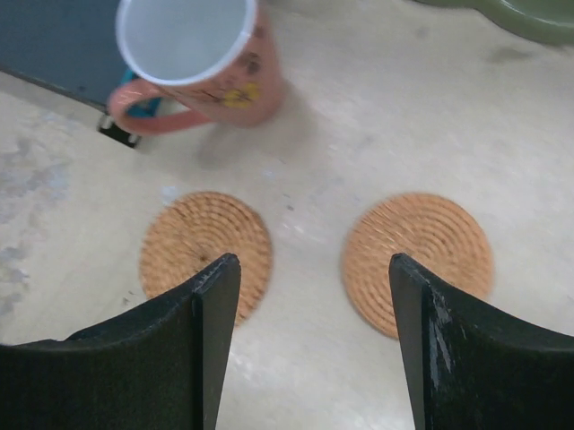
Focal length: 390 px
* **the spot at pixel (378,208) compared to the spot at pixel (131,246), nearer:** The spot at pixel (378,208).
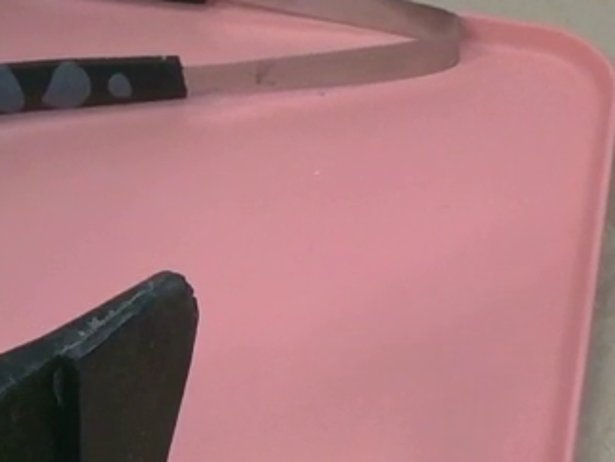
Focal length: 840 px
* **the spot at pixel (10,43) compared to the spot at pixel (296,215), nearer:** The spot at pixel (296,215).
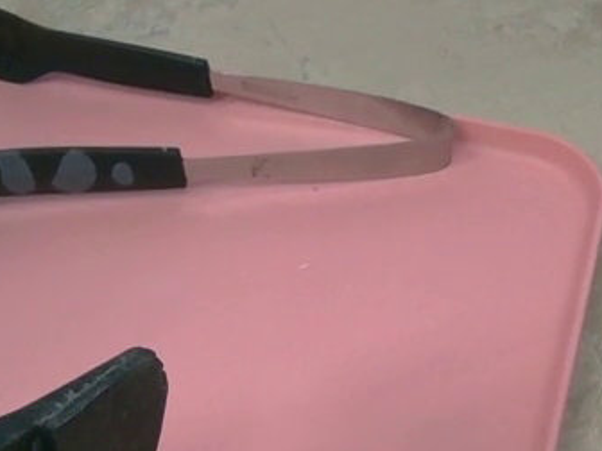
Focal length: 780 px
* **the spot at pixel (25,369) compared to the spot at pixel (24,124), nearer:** The spot at pixel (25,369).
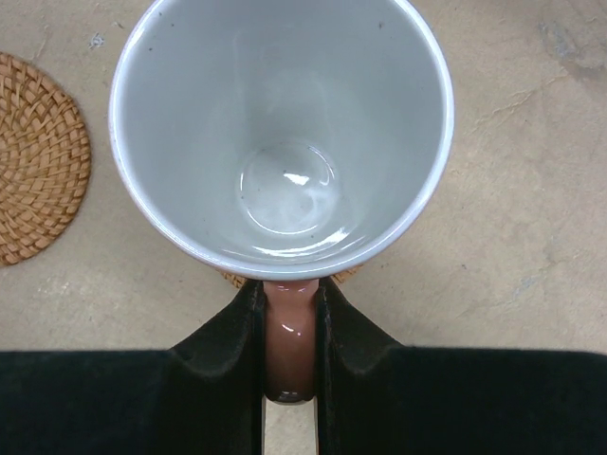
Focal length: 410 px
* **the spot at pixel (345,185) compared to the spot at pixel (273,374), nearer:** The spot at pixel (273,374).
